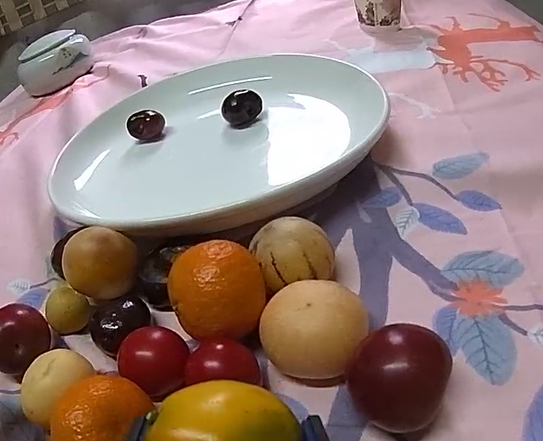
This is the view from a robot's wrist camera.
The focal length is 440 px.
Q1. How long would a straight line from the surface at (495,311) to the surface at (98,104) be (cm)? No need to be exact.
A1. Roughly 50cm

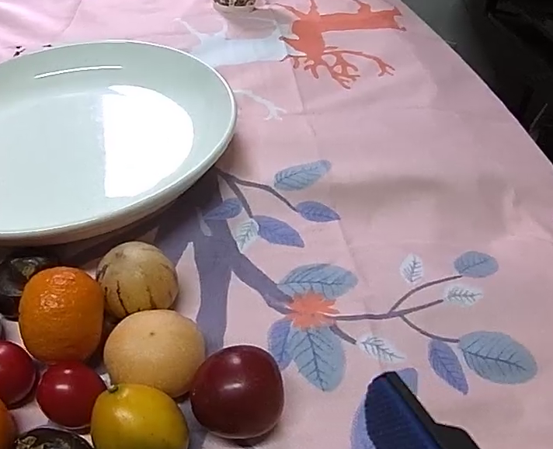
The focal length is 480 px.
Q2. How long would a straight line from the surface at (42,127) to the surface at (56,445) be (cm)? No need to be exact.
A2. Roughly 27cm

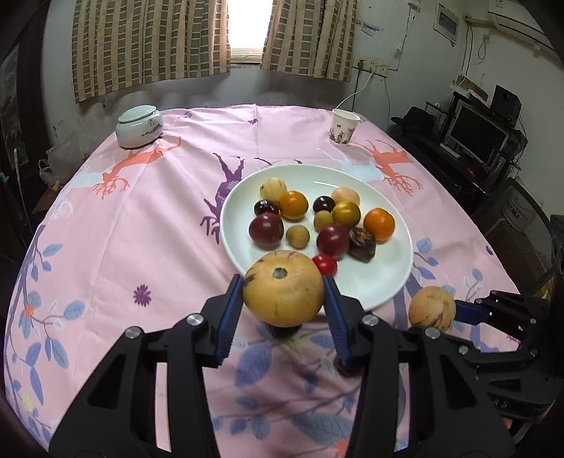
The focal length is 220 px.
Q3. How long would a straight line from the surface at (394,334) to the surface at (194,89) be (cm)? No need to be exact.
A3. Roughly 125cm

